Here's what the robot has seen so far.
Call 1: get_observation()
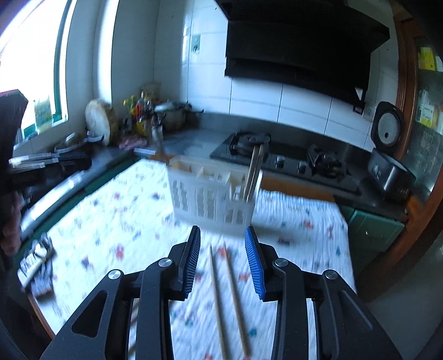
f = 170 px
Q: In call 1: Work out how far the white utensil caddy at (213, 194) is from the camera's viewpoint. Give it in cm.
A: 32.3 cm.
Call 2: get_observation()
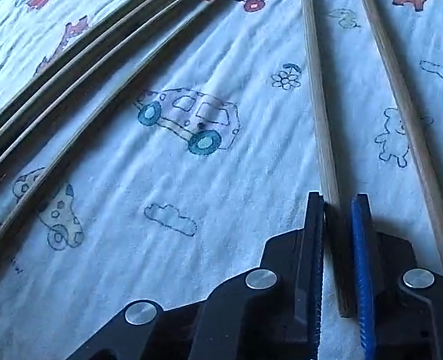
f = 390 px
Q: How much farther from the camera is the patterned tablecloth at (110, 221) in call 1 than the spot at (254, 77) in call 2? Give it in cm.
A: 21.1 cm.
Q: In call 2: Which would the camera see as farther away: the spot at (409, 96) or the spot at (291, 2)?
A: The spot at (291, 2).
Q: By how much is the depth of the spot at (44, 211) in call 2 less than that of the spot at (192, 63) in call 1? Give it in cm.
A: 80.0 cm.
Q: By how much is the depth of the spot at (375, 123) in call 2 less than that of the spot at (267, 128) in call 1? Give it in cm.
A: 89.0 cm.
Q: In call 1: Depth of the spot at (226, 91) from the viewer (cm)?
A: 100.5 cm.
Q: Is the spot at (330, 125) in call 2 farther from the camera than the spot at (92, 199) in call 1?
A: No.
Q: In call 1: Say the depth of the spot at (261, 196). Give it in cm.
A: 51.0 cm.
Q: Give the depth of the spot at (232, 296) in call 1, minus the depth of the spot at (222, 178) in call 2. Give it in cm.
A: 11.2 cm.
